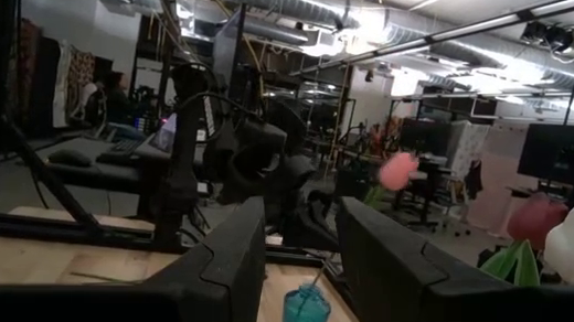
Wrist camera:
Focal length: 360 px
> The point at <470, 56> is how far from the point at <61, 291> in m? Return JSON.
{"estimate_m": 6.04}
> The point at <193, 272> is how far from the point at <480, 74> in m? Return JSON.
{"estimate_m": 6.43}
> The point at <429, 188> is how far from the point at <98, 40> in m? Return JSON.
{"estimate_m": 5.15}
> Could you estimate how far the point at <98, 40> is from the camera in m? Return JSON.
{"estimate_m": 5.08}
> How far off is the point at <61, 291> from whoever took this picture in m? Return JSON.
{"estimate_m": 0.03}
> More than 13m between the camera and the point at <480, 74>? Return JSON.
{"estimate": false}
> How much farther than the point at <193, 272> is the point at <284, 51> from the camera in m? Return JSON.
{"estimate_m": 5.79}
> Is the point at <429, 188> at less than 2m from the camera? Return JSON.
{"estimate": false}
